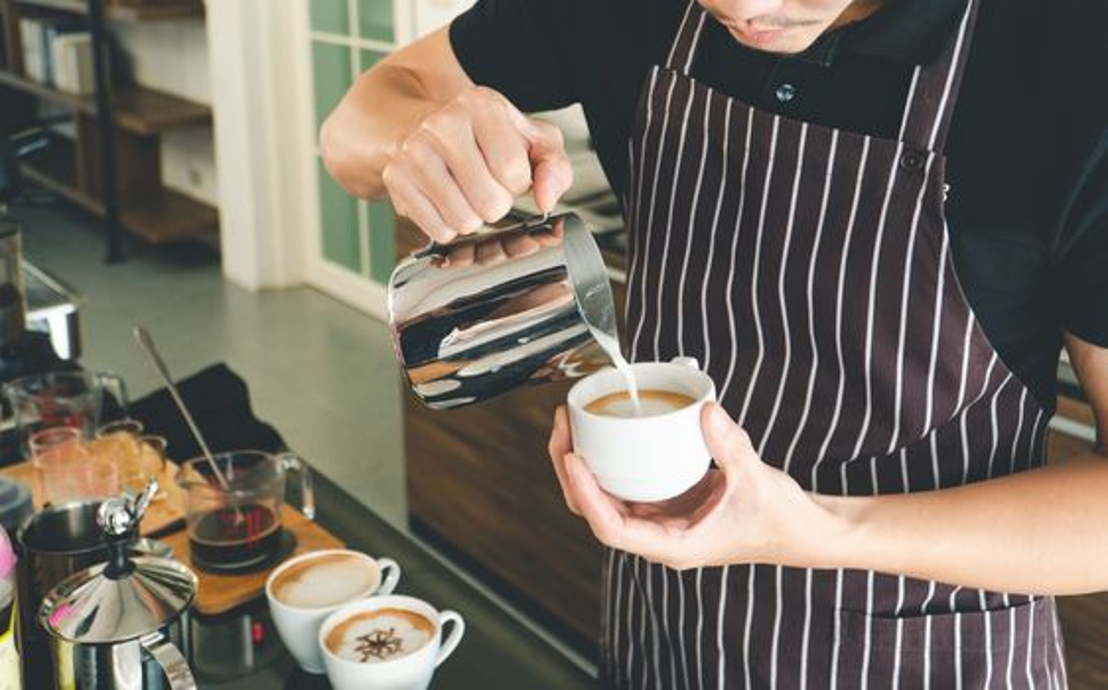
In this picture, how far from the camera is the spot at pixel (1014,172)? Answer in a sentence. From where the picture was taken, the spot at pixel (1014,172) is about 43.9 inches away.
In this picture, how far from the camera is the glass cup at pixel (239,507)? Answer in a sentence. From where the picture was taken, the glass cup at pixel (239,507) is about 51.3 inches away.
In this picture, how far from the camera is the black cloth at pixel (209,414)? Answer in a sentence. From where the picture was taken, the black cloth at pixel (209,414) is about 61.1 inches away.
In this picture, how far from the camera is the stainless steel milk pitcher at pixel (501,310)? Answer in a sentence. From where the picture was taken, the stainless steel milk pitcher at pixel (501,310) is about 43.2 inches away.
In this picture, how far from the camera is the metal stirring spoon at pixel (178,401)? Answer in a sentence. From where the picture was taken, the metal stirring spoon at pixel (178,401) is about 52.8 inches away.
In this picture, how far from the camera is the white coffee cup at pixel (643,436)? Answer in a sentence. From where the picture was taken, the white coffee cup at pixel (643,436) is about 39.7 inches away.
